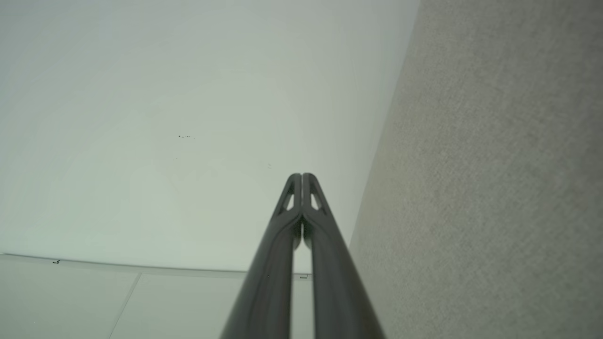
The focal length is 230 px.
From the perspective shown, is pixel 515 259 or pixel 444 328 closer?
pixel 515 259

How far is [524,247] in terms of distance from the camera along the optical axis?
137mm

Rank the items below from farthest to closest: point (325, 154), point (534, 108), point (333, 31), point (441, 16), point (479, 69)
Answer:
point (325, 154), point (333, 31), point (441, 16), point (479, 69), point (534, 108)

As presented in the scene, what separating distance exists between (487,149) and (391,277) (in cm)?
22.4

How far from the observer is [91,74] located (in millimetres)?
577

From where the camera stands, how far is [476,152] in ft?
0.585

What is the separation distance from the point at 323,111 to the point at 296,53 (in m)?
0.162

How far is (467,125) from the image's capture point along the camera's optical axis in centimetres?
19.0

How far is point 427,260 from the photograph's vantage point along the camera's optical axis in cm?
23.6

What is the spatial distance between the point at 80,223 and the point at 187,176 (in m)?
0.492

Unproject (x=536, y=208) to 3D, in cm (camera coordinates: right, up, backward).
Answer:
(14.1, -2.5, -13.1)

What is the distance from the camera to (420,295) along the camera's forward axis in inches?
9.51

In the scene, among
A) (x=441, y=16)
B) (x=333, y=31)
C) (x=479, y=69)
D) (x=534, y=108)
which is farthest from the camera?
(x=333, y=31)

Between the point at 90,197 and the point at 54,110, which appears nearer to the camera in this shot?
the point at 54,110

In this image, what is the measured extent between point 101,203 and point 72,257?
43.5cm

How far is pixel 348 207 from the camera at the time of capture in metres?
0.843

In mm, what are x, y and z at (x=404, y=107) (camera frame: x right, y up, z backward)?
(142, 81, -314)

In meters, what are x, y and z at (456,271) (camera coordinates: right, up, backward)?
(0.133, -0.089, -0.191)

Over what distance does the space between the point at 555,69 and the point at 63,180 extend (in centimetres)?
110.2

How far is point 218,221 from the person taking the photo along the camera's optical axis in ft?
2.947

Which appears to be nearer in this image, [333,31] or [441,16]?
[441,16]

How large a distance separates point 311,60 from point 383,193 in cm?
36.3

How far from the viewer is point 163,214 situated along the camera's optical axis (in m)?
0.872
